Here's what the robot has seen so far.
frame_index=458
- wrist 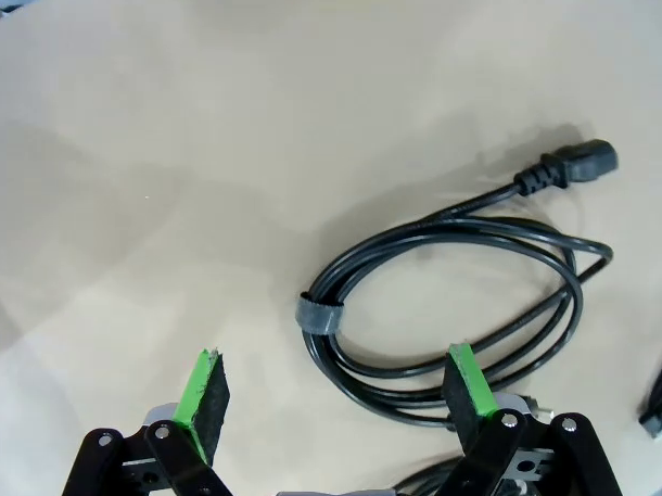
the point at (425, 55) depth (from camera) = 16.2 cm
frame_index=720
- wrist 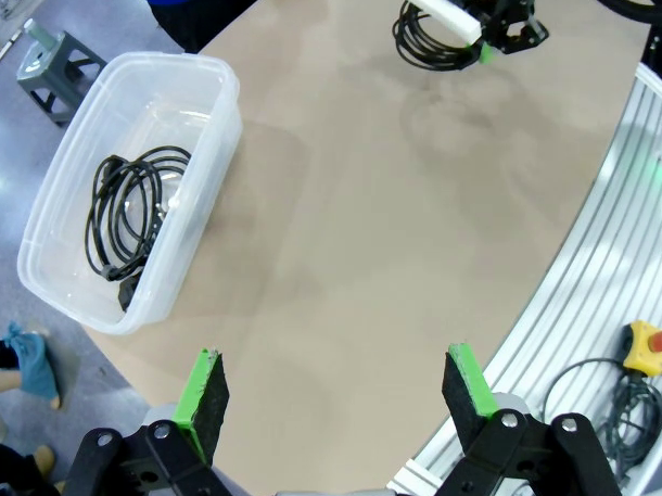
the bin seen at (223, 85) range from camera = 41.0 cm
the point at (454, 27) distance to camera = 28.9 cm
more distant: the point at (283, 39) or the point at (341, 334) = The point at (283, 39)
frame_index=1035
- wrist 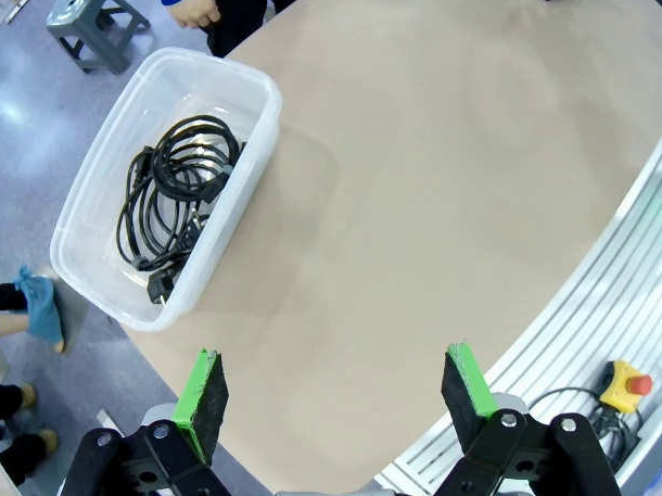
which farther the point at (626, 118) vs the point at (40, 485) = The point at (40, 485)
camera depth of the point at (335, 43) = 54.8 cm
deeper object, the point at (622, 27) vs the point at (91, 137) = The point at (91, 137)
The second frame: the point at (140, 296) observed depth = 36.2 cm
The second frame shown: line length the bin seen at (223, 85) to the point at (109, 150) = 21.4 cm
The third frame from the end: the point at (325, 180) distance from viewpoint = 17.5 cm
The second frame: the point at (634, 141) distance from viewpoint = 61.8 cm
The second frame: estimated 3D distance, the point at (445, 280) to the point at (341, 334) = 13.8 cm
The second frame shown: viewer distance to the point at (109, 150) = 48.9 cm
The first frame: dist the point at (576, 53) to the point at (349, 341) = 20.2 cm
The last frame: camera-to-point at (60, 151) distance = 159.8 cm
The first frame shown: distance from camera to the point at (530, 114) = 17.5 cm
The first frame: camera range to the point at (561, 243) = 16.9 cm
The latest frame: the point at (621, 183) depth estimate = 48.7 cm
